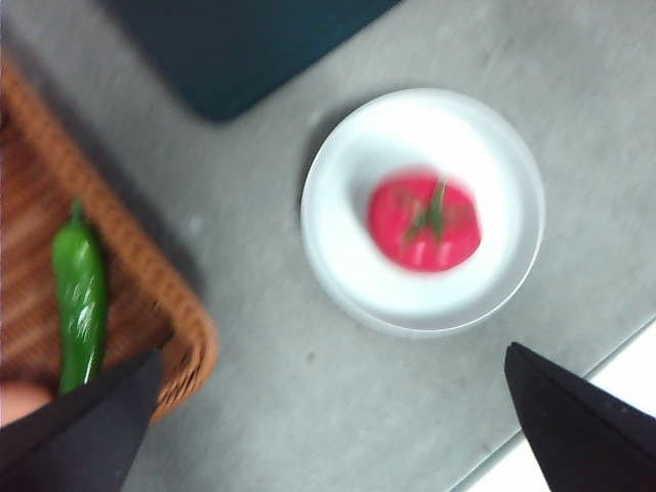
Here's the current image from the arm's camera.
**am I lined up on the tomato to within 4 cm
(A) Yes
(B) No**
B

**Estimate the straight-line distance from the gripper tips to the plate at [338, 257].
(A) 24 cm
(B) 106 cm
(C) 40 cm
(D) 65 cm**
A

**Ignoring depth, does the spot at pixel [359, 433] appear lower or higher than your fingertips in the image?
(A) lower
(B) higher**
A

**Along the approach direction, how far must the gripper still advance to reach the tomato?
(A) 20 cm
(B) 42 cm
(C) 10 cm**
A

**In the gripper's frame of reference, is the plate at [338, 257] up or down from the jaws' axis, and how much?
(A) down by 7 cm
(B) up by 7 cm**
A

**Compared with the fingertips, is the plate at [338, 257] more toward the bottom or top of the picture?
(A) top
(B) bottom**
A

